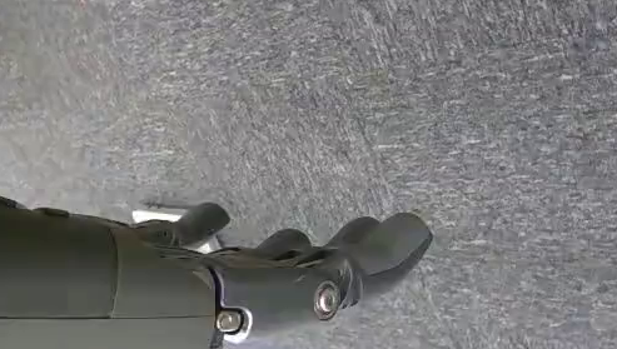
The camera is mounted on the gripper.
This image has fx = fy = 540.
<question>How far into the scene is the surface at [44, 190], counting from the camera?</question>
<answer>189.8 cm</answer>
<question>What depth would a depth sensor at the camera report for the surface at [78, 88]?</question>
<answer>133.1 cm</answer>
<question>Is the surface at [267, 46] nearer the camera than the surface at [28, 129], or is it the reverse?</question>
<answer>the surface at [267, 46]</answer>
<question>please estimate depth for the surface at [555, 202]</question>
<answer>76.3 cm</answer>
<question>Tell me how far it is between the surface at [488, 263] and the surface at [78, 88].</question>
<answer>104.0 cm</answer>
